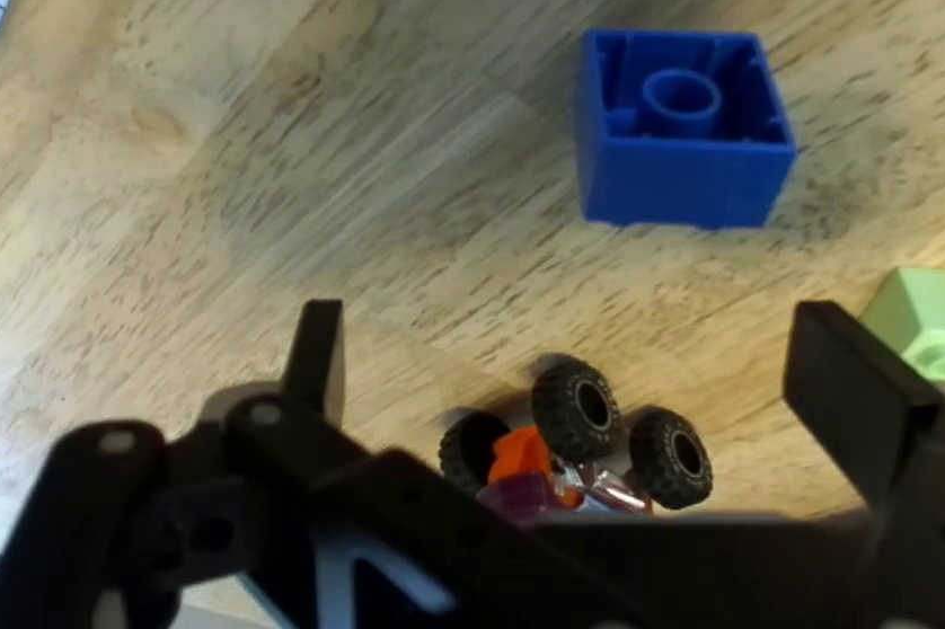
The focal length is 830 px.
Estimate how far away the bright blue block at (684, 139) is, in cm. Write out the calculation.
Actual span ≈ 3.5 cm
Endpoints: (682, 225), (688, 31)
Span in the image = √((688 - 682)² + (225 - 31)²) = 194 px
Distance from the camera = focal length · actual span / span in the image = 830 · 3.5 / 194 = 15.0 cm
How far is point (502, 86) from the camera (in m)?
0.17
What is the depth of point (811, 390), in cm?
15.1
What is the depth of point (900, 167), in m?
0.18
